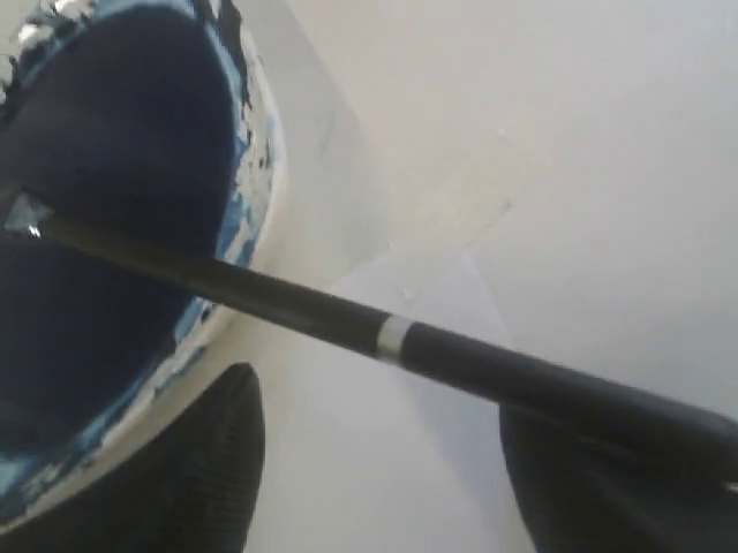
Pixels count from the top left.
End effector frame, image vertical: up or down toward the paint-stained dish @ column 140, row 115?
Head up to aim at the paint-stained dish @ column 140, row 115.
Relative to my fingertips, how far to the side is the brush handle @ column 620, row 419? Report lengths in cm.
Approximately 3.5 centimetres to the right.
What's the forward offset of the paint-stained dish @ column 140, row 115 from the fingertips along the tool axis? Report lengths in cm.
14.8 centimetres ahead.
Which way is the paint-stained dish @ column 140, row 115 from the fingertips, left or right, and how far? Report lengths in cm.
About 9.6 centimetres to the left.
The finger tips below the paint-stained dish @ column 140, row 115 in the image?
Yes.
